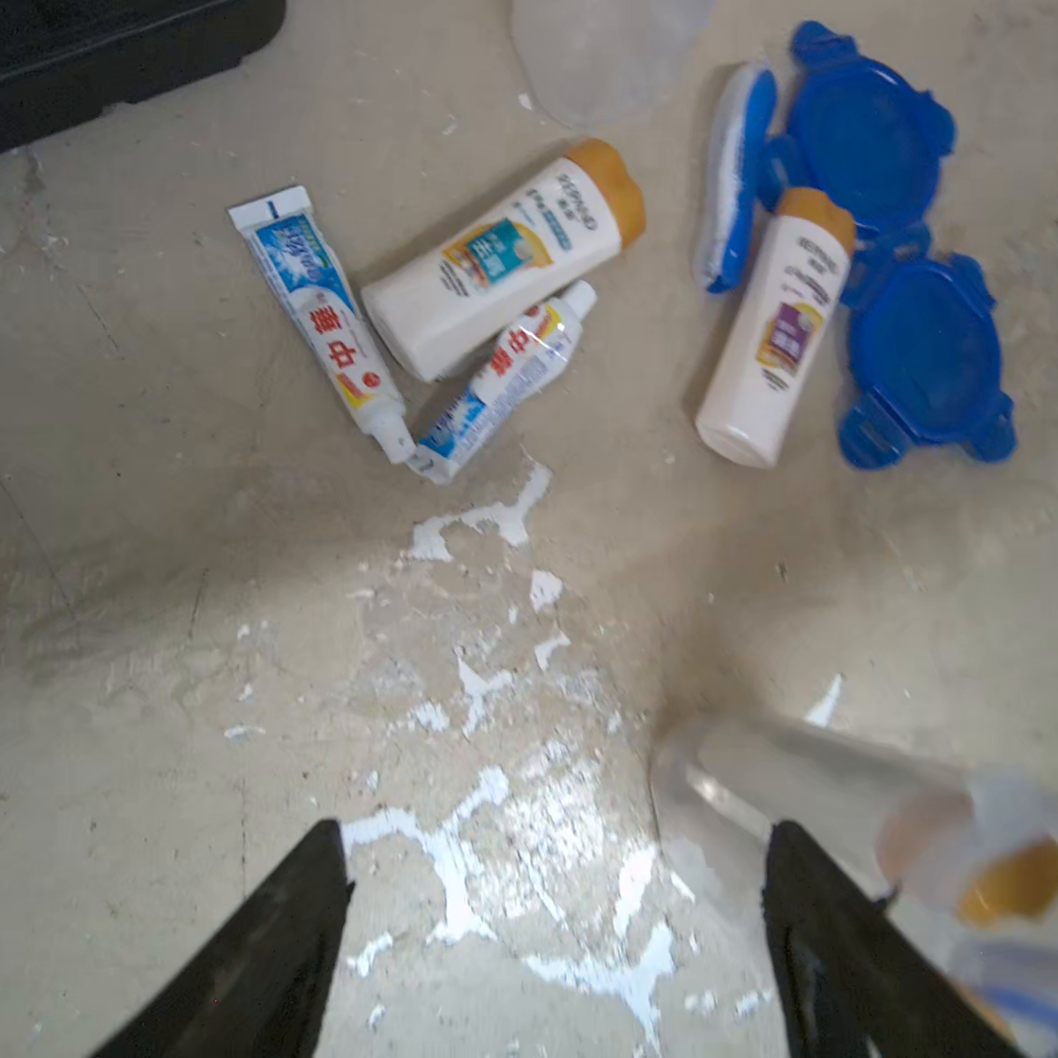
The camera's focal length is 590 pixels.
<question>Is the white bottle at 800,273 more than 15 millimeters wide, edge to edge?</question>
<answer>yes</answer>
